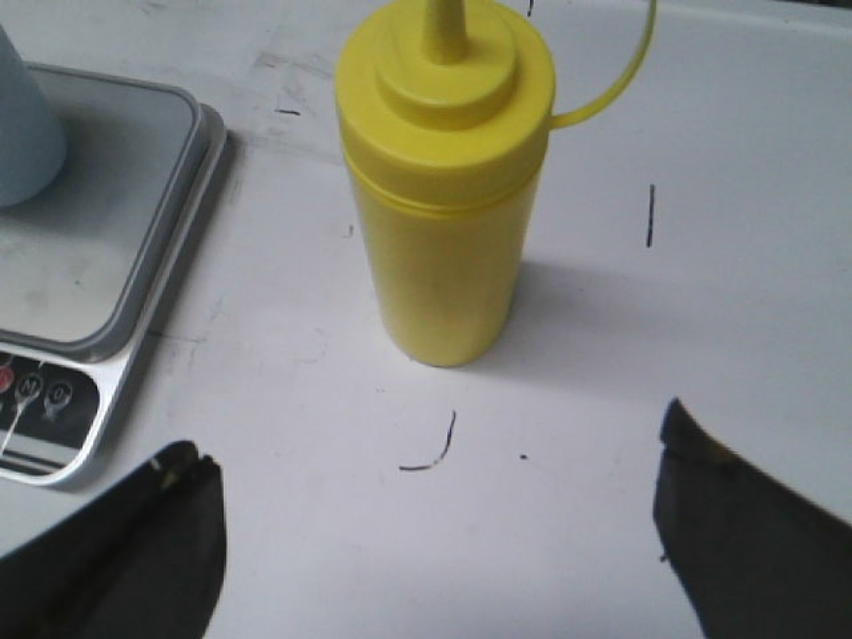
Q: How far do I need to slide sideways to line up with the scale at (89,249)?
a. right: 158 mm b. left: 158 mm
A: b
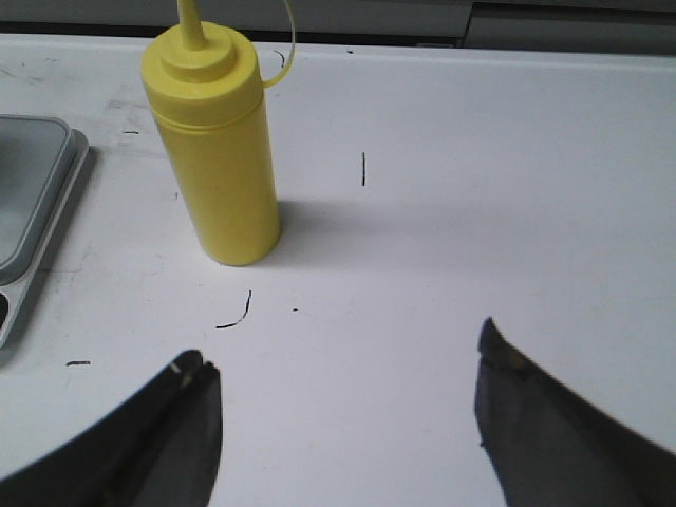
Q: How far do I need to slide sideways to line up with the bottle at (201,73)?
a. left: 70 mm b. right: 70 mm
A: a
